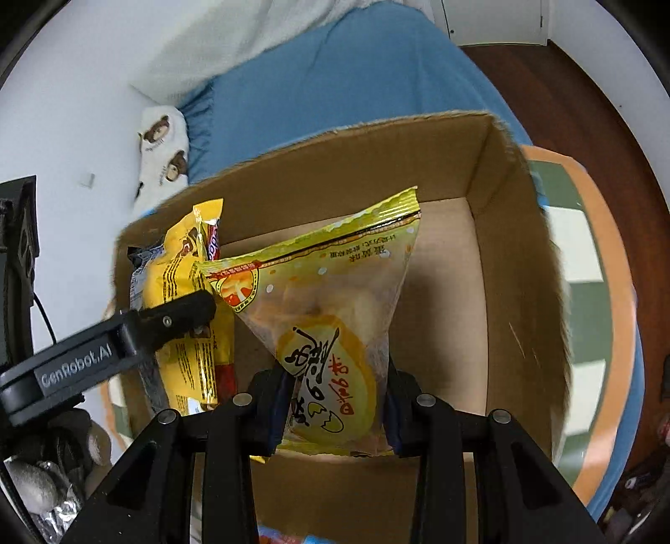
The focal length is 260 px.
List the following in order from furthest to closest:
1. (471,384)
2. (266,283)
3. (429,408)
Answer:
(471,384)
(266,283)
(429,408)

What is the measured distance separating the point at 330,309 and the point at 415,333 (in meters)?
0.13

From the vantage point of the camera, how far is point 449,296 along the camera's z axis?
18.9 cm

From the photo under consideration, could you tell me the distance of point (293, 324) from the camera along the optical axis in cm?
8.6

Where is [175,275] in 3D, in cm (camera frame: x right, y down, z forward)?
(-10.3, -0.5, 14.6)

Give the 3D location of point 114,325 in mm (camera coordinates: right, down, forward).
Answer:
(-98, 19, 84)

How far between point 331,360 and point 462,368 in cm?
14.7

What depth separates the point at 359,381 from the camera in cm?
8.2

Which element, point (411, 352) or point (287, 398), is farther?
point (411, 352)

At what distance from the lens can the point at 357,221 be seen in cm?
8.2

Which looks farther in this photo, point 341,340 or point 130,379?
point 130,379

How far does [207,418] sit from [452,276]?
18.8 centimetres

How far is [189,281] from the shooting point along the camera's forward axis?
0.475ft

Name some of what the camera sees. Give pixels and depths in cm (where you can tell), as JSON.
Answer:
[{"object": "yellow bag", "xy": [183, 270], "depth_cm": 14.5}, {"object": "clear yellow egg-cake packet", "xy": [331, 318]}]

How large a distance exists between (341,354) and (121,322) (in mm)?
97

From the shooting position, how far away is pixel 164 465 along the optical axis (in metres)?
0.04

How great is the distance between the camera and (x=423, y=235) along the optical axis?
20.0 centimetres

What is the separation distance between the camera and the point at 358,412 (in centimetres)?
8.3
